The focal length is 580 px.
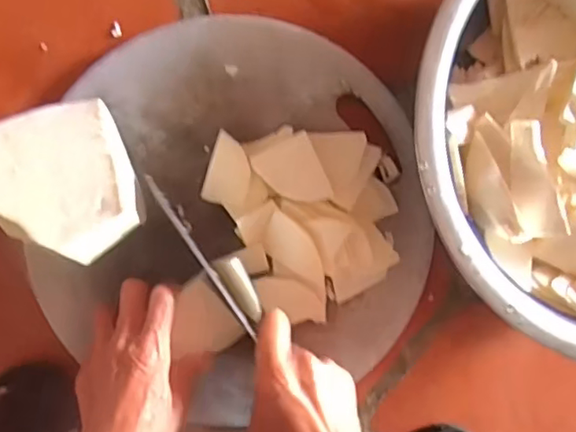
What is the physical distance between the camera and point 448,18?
0.38 metres

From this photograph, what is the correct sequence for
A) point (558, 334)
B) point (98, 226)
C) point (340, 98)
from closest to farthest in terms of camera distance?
point (98, 226), point (558, 334), point (340, 98)

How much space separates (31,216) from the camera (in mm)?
363

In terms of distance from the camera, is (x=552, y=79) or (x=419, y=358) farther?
(x=419, y=358)

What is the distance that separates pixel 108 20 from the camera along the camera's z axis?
0.43 m

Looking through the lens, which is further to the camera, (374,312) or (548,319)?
(374,312)

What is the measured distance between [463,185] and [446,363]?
164 mm

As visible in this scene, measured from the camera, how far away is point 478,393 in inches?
19.41

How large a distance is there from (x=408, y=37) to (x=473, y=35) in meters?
0.05

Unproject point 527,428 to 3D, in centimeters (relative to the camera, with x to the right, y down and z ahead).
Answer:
(20.0, 17.8, 50.3)

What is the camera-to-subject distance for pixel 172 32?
1.397 feet

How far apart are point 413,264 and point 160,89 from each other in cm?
23.9

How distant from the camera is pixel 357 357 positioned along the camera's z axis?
477 mm

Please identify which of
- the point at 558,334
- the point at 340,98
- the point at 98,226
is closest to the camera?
the point at 98,226

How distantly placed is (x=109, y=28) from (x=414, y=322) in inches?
13.07

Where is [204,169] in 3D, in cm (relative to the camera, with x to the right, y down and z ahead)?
(-6.5, -3.6, 44.4)

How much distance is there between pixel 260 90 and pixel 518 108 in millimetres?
182

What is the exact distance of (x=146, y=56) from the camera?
16.67 inches

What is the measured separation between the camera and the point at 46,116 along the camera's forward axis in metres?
0.40

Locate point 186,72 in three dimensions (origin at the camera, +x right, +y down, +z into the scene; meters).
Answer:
(-0.077, -0.107, 0.430)

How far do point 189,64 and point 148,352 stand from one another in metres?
0.21

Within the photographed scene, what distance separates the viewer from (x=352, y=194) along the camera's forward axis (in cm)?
43.9

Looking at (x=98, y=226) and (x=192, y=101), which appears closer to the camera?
(x=98, y=226)
